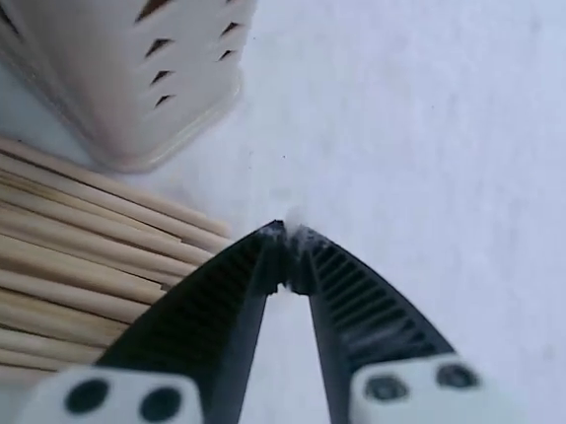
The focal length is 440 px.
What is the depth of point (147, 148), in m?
0.174
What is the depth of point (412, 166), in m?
0.213
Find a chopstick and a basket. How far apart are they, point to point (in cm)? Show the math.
Chopstick: at (72, 266), depth: about 16.2 cm
Basket: at (140, 49), depth: about 11.5 cm
Difference across the image: about 7.8 cm
Depth difference = 16.2 - 11.5 = 4.7 cm
Total distance = sqrt(difference across the image^2 + depth difference^2) = sqrt(7.8^2 + 4.7^2) = 9.1 cm
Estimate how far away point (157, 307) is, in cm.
10.0
